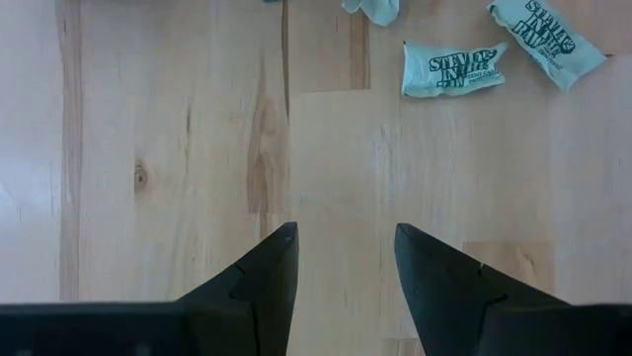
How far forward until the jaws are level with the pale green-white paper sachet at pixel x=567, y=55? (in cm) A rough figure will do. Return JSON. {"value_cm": 7}
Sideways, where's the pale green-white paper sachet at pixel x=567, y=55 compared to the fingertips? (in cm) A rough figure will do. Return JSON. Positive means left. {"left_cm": -11}
